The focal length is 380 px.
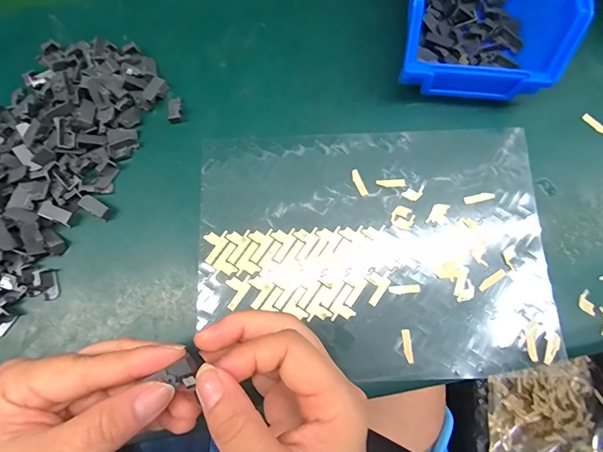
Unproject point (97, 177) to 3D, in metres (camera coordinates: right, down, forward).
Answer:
(-0.157, -0.037, 0.291)

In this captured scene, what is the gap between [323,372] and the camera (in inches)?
6.36

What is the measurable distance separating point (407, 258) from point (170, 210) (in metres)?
0.182

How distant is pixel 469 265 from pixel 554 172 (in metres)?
0.099

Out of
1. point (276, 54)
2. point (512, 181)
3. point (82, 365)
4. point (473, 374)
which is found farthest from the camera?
point (276, 54)

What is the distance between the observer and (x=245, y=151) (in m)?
0.295

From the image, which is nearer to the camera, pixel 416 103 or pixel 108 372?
pixel 108 372

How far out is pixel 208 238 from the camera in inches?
11.07

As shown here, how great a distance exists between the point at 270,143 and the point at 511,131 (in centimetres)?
18.7

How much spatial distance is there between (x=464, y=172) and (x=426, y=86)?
0.071 metres

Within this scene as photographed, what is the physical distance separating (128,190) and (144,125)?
2.15 inches

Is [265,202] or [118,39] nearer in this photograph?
[265,202]

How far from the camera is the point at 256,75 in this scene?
0.315m

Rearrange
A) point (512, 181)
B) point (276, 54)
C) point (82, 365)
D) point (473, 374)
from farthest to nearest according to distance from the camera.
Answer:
point (276, 54)
point (512, 181)
point (473, 374)
point (82, 365)

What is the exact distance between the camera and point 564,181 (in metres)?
0.283

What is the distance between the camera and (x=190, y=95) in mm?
311

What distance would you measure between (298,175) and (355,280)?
0.090 metres

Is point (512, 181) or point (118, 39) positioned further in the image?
point (118, 39)

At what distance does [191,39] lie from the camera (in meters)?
0.328

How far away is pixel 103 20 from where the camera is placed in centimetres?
32.6

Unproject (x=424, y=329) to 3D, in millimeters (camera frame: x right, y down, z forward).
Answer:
(86, 72, 264)

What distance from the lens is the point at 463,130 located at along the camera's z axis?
29.6cm

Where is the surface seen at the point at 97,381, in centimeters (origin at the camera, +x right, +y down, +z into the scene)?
(-9.0, 6.8, 16.6)
